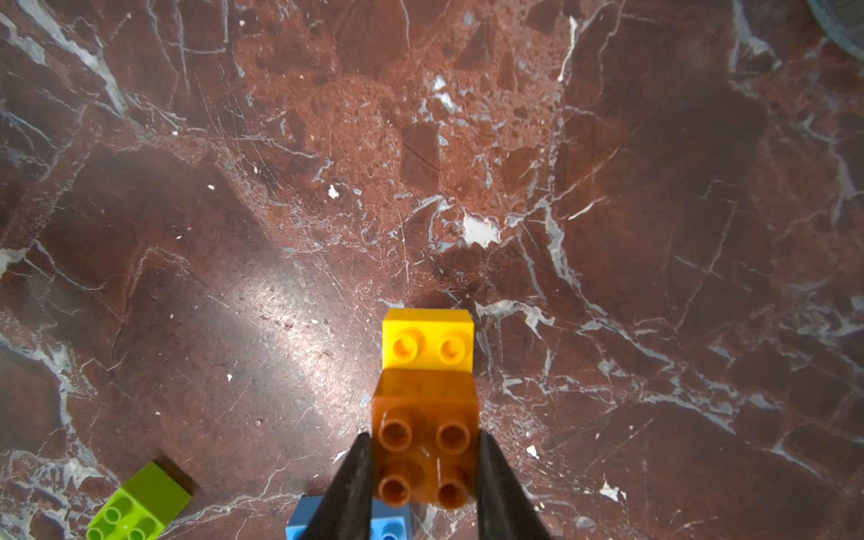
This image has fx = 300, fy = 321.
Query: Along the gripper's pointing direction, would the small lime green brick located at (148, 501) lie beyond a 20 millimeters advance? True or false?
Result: True
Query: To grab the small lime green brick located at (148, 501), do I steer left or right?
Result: Left
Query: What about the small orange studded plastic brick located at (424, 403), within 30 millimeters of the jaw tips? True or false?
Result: True
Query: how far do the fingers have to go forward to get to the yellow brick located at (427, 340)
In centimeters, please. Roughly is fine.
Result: Roughly 2 centimeters
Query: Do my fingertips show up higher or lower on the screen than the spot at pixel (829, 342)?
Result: Lower
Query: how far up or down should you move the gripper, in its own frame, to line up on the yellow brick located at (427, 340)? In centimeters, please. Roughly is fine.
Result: Up 2 centimeters
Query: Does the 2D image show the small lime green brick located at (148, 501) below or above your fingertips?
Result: Below
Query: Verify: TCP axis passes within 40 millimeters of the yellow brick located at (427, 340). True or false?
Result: True
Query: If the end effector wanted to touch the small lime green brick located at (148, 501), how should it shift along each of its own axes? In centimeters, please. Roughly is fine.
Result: Left 15 centimeters / down 9 centimeters / forward 3 centimeters
